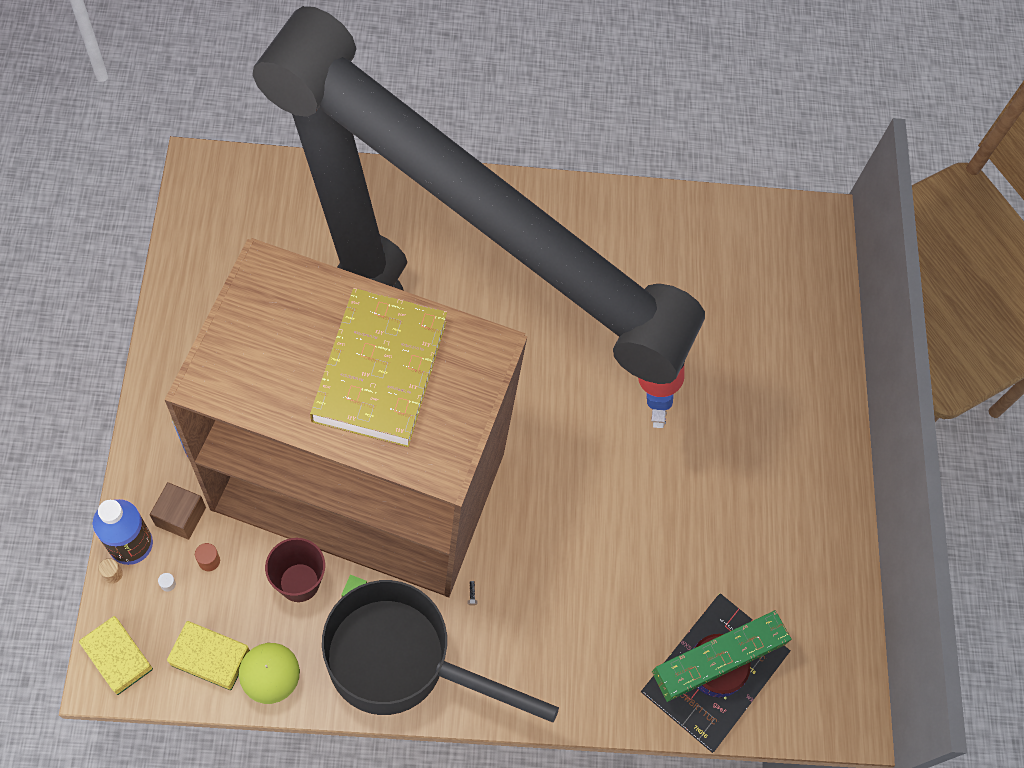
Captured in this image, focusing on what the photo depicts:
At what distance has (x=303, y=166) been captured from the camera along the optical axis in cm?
215.5

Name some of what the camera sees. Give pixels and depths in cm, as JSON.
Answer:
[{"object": "sponge", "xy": [115, 655], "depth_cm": 176.9}, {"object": "box", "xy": [721, 655], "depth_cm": 178.2}]

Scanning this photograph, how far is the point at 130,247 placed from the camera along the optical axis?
9.440 ft

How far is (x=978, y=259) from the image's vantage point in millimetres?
2494

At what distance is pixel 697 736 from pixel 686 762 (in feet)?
2.451

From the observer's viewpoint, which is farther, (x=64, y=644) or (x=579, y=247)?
(x=64, y=644)

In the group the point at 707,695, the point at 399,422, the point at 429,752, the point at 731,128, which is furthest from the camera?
the point at 731,128

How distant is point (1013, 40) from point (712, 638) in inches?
86.84

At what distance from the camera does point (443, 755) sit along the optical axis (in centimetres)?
247.4

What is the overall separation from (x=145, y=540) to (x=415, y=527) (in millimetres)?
414

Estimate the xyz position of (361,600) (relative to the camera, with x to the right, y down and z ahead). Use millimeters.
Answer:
(-214, 307, 1823)

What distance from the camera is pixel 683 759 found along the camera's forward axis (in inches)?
98.70

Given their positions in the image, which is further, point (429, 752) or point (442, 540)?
point (429, 752)

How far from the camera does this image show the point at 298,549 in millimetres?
1827

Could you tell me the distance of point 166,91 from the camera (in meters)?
3.058

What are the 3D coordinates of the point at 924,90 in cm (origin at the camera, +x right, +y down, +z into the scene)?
(104.1, -74.1, 324.0)

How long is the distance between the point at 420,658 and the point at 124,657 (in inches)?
16.06

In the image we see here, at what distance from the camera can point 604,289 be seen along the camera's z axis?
159.9 centimetres
